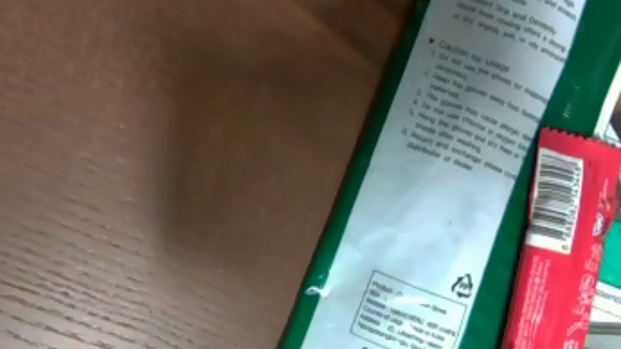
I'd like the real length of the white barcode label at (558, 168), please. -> 32 mm
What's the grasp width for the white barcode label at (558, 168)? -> 15 mm
